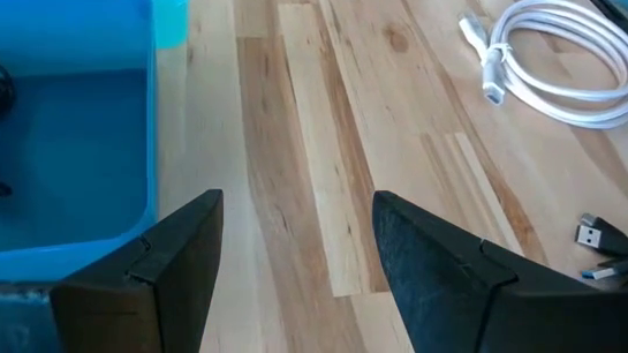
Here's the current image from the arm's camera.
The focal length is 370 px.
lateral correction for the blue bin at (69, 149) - left: 15.4 cm
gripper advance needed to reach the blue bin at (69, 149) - 15.1 cm
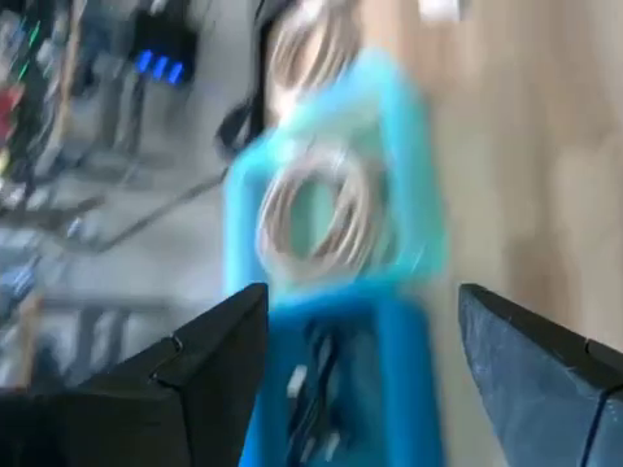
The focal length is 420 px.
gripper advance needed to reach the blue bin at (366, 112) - 34.4 cm
